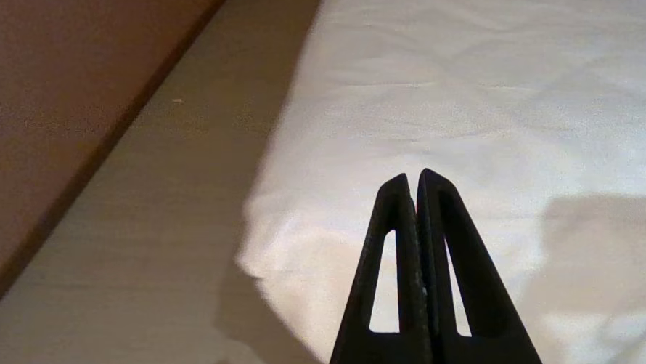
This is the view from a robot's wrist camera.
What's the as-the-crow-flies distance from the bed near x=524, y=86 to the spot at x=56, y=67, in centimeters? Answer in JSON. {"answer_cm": 119.5}
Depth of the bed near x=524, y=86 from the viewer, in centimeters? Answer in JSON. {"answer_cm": 43.9}
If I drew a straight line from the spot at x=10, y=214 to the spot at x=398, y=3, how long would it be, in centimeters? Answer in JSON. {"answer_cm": 100.0}
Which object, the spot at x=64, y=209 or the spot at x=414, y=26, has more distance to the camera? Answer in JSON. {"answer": "spot at x=64, y=209"}
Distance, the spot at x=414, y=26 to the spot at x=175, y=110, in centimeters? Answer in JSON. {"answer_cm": 115.3}
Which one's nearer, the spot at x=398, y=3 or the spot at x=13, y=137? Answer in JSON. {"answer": "spot at x=398, y=3"}
